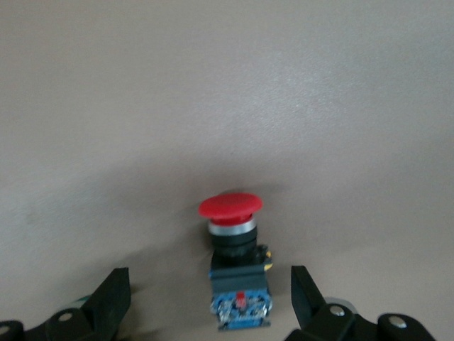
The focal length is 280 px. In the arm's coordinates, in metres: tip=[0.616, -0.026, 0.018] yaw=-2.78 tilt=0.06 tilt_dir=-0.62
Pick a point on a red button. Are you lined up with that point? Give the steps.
Red button: at (238, 273)
Where the gripper would land: (211, 268)
Offset right in the picture ≈ 0.017 m
Offset up in the picture ≈ -0.003 m
Picture right, in the arm's axes = (cos(yaw), sin(yaw)) = (cos(-2.78), sin(-2.78)) = (-0.935, -0.354)
Picture up, in the arm's axes = (-sin(yaw), cos(yaw)) = (0.354, -0.935)
Move = offset right × picture right + offset up × picture up = 0.017 × (-0.935, -0.354) + (-0.003) × (0.354, -0.935) = (-0.017, -0.003) m
Target = tip + move = (0.616, -0.026) + (-0.017, -0.003) = (0.599, -0.029) m
Length of the move = √((-0.017)² + (-0.003)²) = 0.017 m
Lined up (within 0.02 m)? 0.017 < 0.02, so yes
